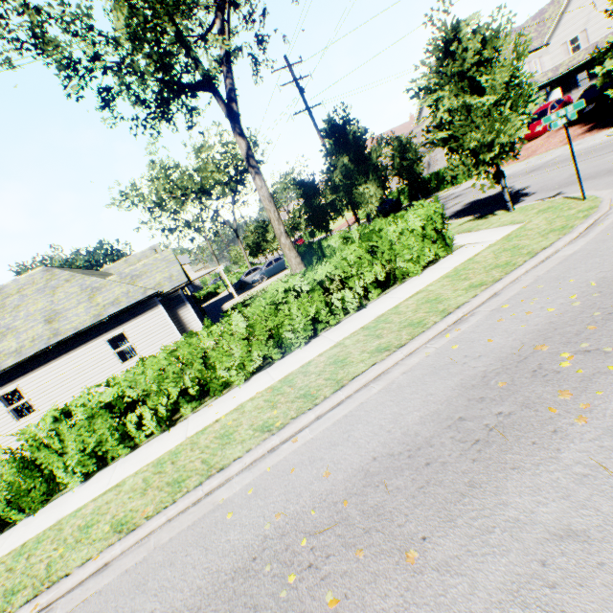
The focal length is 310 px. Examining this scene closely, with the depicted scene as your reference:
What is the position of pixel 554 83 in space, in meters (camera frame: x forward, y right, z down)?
(34.75, 28.07, -25.25)

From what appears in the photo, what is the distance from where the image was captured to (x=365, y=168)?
655 inches

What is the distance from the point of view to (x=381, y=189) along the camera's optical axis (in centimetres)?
1695

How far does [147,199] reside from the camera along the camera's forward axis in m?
42.5

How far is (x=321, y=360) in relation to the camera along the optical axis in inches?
276

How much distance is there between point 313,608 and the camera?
8.76ft

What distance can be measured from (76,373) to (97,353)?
1.27 metres

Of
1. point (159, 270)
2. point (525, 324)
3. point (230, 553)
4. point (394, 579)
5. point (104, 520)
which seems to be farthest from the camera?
point (159, 270)

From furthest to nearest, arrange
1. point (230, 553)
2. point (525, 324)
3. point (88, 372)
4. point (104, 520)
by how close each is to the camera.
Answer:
point (88, 372)
point (104, 520)
point (525, 324)
point (230, 553)

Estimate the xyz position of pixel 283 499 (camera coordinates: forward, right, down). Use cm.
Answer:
(396, -29, 249)

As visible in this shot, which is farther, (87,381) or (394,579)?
(87,381)

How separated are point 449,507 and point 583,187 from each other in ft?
38.5

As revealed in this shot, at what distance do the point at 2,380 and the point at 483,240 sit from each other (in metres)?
20.6

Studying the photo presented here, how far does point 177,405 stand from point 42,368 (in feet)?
35.5

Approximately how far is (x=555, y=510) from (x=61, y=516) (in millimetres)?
8166

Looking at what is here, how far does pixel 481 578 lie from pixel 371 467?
1532 mm

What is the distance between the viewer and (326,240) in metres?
17.8

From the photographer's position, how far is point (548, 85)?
113 feet

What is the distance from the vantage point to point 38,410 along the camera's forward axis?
47.6 feet

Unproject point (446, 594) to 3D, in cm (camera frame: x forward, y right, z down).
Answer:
(234, 107, 220)

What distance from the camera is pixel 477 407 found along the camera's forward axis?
3832 mm

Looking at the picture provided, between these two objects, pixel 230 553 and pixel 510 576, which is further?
pixel 230 553

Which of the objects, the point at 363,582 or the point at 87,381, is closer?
the point at 363,582
